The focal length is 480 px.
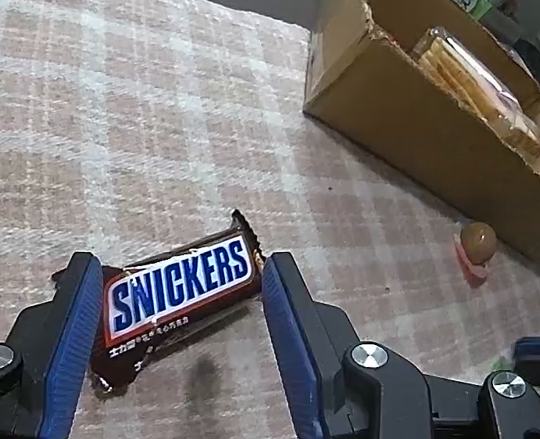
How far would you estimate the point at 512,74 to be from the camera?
401 mm

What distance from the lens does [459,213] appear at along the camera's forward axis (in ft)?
1.03

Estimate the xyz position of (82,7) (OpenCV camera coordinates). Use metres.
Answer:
(-0.089, -0.101, 0.202)

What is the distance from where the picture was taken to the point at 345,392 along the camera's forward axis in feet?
0.26

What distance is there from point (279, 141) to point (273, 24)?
0.10 metres

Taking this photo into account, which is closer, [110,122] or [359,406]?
[359,406]

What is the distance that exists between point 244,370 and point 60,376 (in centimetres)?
10.0

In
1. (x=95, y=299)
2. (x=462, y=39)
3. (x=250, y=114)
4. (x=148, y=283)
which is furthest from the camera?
(x=462, y=39)

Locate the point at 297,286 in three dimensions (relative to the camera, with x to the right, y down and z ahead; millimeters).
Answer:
(6, 15, 107)

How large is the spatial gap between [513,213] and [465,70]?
10.6cm

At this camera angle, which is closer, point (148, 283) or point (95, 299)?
point (95, 299)

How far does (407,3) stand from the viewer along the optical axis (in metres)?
0.36

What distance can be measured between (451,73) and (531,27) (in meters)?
1.10

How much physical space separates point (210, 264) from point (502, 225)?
0.812 feet

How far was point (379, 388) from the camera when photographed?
3.05 inches

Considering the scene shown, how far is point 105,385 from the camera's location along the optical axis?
0.448ft

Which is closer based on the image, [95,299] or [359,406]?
[359,406]

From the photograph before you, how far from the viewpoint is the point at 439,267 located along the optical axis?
272mm

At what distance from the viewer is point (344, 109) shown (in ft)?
0.83

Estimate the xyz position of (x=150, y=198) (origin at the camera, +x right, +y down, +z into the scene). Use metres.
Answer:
(-0.045, -0.008, 0.179)

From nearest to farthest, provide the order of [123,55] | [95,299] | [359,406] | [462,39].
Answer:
[359,406] < [95,299] < [123,55] < [462,39]

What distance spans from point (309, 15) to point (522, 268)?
677 millimetres

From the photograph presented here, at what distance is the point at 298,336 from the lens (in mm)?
91
